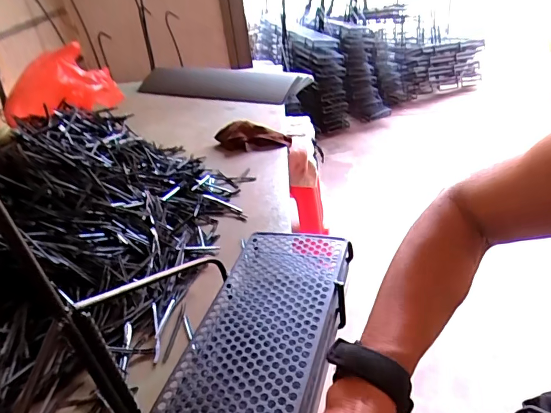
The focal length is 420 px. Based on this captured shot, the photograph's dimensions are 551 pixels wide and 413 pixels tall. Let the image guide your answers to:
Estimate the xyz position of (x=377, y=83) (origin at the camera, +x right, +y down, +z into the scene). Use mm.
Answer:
(504, -605, 2070)

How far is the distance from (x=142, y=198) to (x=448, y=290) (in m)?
0.574

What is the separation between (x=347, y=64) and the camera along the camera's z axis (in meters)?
1.905

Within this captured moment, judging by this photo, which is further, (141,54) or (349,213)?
(349,213)

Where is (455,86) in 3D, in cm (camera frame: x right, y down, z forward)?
(105.2, -70.2, 245.4)

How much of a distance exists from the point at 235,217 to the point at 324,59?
1.275 metres

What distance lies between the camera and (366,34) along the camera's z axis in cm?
200.0

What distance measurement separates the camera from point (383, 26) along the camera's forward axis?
2.223 metres

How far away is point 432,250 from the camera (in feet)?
1.152

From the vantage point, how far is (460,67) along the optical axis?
244.9 centimetres

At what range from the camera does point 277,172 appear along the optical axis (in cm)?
91.9

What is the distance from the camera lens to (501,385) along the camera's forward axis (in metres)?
1.032

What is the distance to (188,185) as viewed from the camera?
2.800 feet

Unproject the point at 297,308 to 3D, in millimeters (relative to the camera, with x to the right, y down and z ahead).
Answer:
(25, 118, 487)

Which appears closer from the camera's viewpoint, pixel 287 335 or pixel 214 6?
pixel 287 335

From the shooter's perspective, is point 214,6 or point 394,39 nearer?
point 214,6

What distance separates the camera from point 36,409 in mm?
515

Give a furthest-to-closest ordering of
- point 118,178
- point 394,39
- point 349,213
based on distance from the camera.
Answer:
point 394,39
point 349,213
point 118,178

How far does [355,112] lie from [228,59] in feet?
2.213

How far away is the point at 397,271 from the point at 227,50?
1734mm

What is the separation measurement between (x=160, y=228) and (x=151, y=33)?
129.6 centimetres

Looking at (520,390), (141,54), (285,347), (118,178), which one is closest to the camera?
(285,347)

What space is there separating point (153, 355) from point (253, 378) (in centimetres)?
19.7
